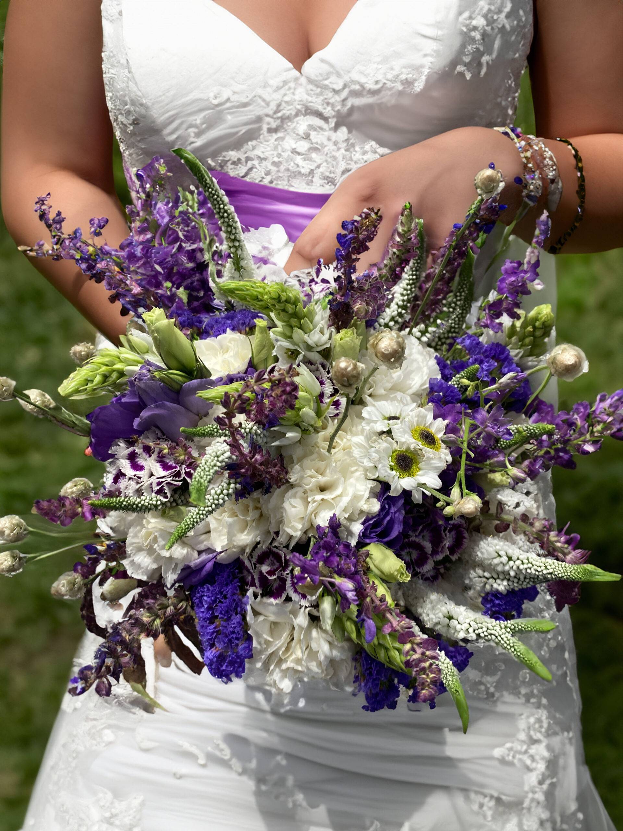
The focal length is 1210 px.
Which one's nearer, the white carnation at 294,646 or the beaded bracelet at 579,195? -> The white carnation sits closer.
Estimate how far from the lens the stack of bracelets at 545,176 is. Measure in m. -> 0.725 meters, roughly.
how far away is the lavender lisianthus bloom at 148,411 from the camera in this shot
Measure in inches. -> Close to 22.6 inches.
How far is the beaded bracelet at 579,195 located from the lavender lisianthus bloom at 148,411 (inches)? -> Close to 13.6 inches.
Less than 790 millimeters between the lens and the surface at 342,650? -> Yes.
